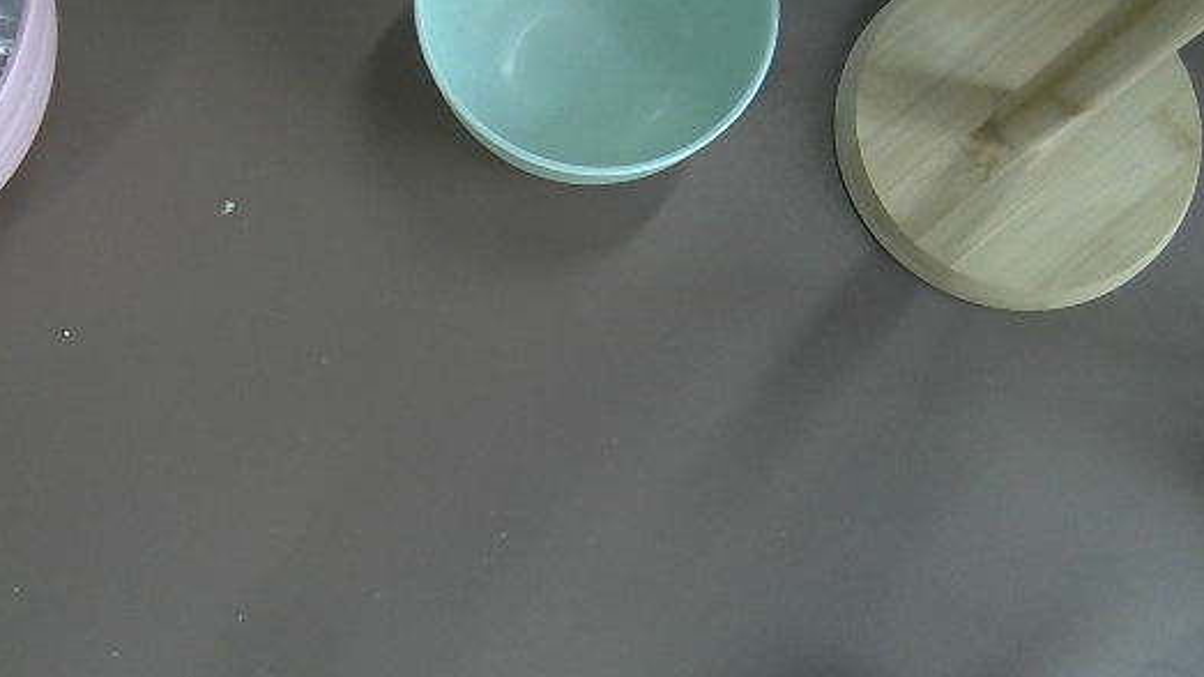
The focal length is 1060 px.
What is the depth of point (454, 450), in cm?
42.1
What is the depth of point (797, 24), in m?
0.451
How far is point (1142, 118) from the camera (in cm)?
43.5
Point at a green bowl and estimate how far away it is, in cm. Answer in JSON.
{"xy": [597, 3], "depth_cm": 43.8}
